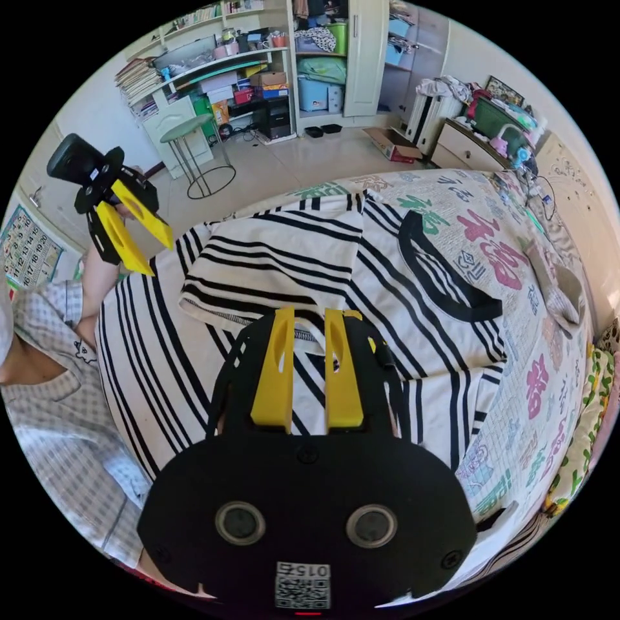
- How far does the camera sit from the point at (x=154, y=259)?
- 23.2 cm
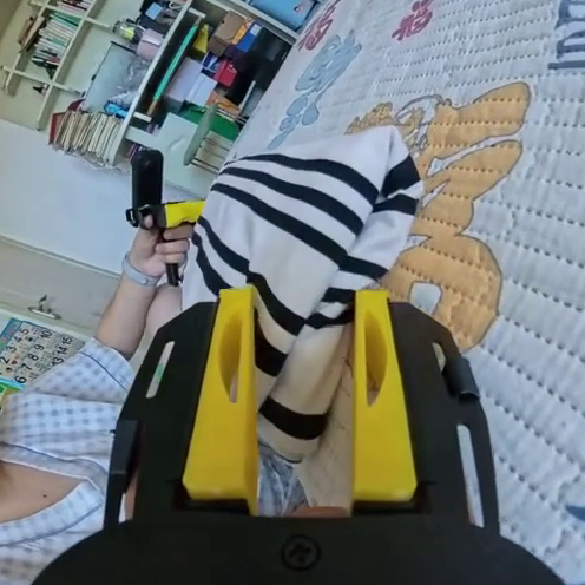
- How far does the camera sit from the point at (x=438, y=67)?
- 16.5 cm
